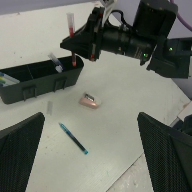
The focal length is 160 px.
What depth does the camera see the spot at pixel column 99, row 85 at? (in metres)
0.575 m
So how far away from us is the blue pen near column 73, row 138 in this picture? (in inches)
17.6 in
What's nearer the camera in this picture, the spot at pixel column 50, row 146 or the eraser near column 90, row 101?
The spot at pixel column 50, row 146
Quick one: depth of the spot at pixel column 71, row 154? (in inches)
16.9 in
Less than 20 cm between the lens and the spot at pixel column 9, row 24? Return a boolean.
False
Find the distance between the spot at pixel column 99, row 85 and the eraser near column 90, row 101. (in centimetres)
9.8 cm
